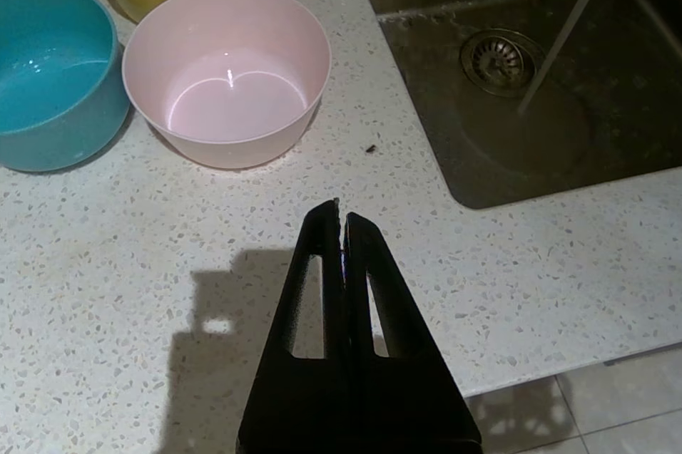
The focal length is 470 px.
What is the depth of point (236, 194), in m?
0.28
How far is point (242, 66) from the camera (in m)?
0.31
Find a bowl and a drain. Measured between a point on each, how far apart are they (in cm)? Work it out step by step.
Bowl: at (16, 75), depth ~ 30.5 cm
Drain: at (501, 55), depth ~ 58.4 cm
Offset in the image plane ~ 46.6 cm
Depth offset = 58.4 - 30.5 = 27.9 cm
Total distance = sqrt(offset in the image plane**2 + depth offset**2) = sqrt(46.6**2 + 27.9**2) = 54.3 cm
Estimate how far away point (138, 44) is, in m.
0.27
